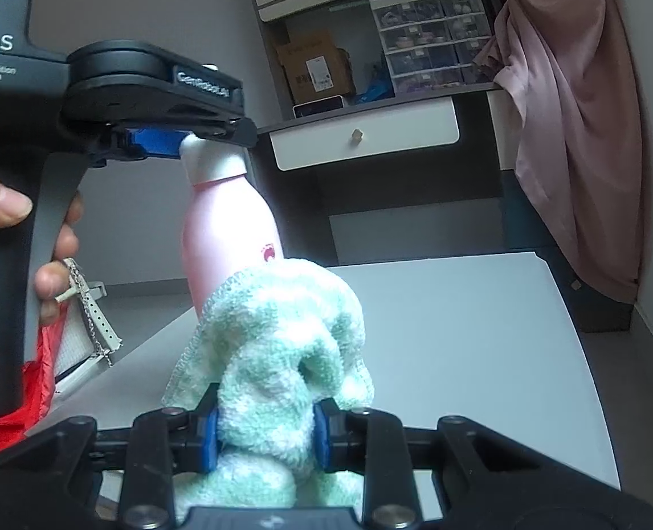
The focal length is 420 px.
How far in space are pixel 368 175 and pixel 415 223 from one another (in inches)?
10.66

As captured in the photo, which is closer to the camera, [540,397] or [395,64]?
[540,397]

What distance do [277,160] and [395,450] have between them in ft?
4.113

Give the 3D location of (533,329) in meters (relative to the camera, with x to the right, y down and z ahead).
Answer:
(0.161, 0.047, 0.297)

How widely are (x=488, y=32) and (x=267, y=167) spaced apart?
87.7 centimetres

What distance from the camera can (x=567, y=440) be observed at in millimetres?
185

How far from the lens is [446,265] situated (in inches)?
18.41

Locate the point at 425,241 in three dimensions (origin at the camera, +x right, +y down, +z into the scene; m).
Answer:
(0.412, -0.102, 1.730)

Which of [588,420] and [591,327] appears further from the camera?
[591,327]

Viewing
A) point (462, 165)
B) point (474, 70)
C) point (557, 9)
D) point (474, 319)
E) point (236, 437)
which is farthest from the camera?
point (462, 165)

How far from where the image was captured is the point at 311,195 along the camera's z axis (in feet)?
5.581

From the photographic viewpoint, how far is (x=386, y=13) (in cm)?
123.6

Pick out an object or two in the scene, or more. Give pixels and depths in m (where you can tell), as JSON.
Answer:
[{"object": "pink pump bottle", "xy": [227, 235]}, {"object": "white table", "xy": [475, 344], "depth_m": 0.296}]

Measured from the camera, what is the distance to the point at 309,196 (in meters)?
1.685

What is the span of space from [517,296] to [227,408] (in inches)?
12.66

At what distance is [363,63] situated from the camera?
1518 mm

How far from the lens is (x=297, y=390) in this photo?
0.106 metres

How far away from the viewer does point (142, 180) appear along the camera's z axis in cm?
206.9
